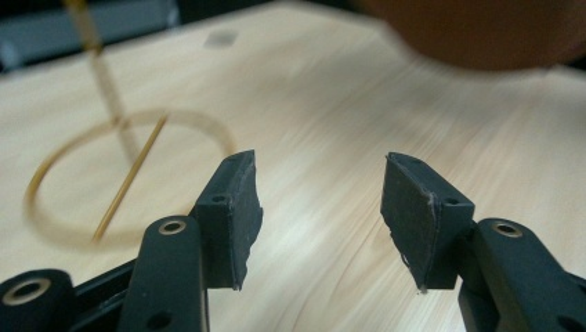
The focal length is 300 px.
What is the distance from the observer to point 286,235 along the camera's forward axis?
211mm

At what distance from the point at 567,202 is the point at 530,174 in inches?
1.34

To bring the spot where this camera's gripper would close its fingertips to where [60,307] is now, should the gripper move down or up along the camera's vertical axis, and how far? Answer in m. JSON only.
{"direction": "down", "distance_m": 0.018}

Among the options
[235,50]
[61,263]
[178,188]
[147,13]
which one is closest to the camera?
[61,263]

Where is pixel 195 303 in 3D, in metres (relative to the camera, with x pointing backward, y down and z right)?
(-0.050, 0.023, -0.016)

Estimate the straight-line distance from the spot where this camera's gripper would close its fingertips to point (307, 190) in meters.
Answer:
0.133

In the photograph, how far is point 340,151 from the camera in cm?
28.6

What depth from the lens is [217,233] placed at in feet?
0.247

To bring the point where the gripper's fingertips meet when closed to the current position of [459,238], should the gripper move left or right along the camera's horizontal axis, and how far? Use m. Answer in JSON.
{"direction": "right", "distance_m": 0.031}

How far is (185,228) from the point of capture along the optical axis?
0.231ft

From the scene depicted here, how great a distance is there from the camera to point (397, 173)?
0.304 ft

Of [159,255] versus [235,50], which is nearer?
[159,255]

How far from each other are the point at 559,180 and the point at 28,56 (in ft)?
6.079

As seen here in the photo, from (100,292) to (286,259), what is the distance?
14.2cm

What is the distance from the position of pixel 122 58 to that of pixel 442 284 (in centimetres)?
50.0

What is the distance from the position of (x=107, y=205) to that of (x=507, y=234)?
9.83 inches

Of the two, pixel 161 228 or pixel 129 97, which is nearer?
pixel 161 228

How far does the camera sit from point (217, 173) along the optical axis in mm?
91

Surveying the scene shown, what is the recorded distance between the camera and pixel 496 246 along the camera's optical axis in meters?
0.062

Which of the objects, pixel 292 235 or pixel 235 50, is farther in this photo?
pixel 235 50

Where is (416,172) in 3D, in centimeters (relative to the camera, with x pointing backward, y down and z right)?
(-8.8, 0.2, 3.6)

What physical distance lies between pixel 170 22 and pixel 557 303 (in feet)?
6.497

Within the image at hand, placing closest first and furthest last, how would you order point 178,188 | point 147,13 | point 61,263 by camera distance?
point 61,263 → point 178,188 → point 147,13

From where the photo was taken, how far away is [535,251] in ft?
0.200

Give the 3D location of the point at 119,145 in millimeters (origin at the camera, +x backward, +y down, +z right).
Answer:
(-284, -20, -165)

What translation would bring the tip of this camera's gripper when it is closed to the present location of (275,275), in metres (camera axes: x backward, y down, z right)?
(-0.074, 0.061, -0.020)

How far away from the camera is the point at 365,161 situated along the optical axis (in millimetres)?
275
